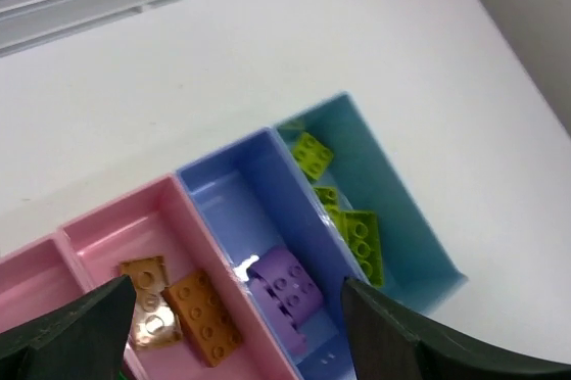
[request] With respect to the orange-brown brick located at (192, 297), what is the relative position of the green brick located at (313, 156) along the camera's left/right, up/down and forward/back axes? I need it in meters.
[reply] 0.092 right, 0.109 up, 0.055 forward
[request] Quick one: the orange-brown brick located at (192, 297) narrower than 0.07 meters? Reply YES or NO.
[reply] YES
